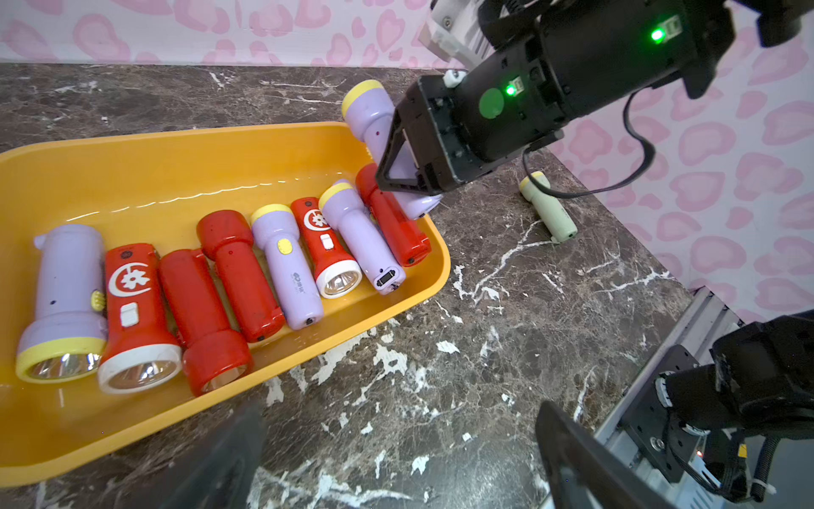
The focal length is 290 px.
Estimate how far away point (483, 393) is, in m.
0.307
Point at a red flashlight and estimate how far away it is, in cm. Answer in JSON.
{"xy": [408, 242], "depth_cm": 28.3}
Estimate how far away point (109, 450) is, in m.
0.156
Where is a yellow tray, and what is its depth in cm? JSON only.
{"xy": [137, 186], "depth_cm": 28.9}
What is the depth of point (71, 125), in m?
0.338
